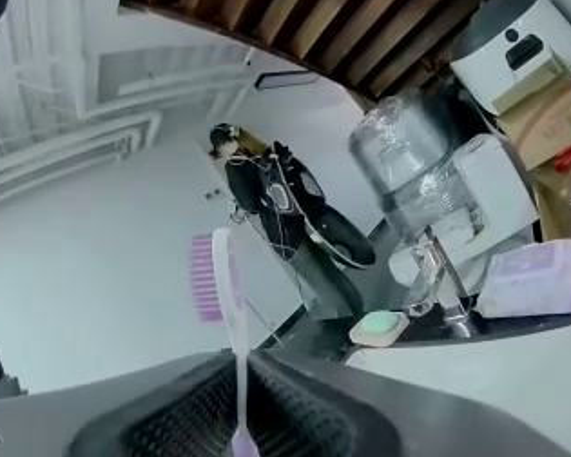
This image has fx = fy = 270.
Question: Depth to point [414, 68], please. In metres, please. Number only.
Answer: 2.04

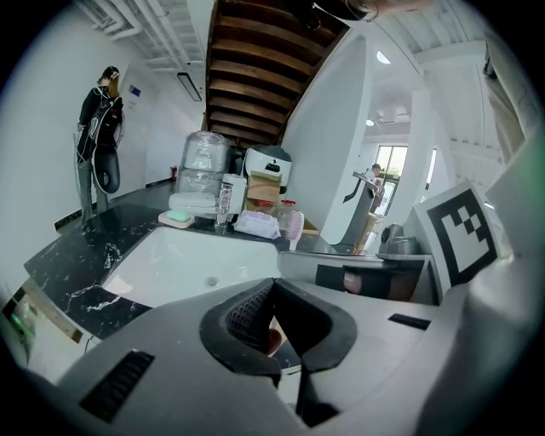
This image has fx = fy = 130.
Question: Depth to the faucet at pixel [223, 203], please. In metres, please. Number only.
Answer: 0.45

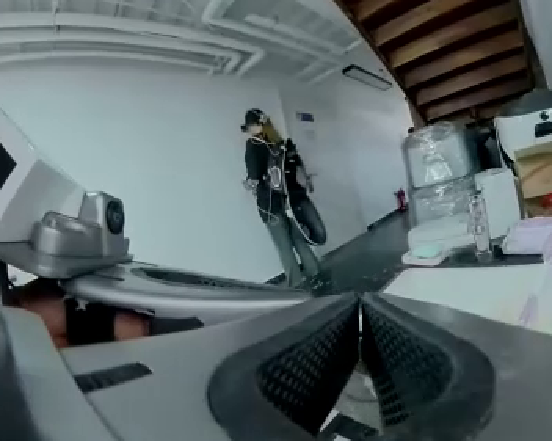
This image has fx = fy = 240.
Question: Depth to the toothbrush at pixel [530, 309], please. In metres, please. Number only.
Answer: 0.17

